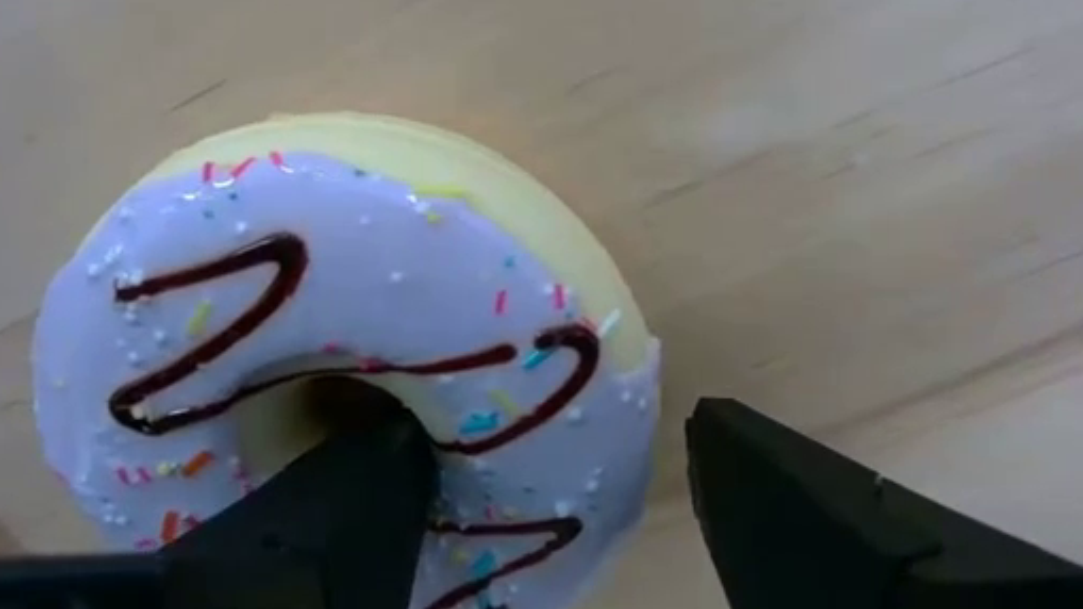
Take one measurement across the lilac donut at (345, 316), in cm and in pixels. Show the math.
True size ≈ 7.5 cm
Edge pixels: (77, 250), (643, 496)
Size in the image = √((643 - 77)² + (496 - 250)²) = 617 px
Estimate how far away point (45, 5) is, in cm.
9.1
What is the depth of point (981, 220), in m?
0.101
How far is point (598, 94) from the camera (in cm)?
9.5
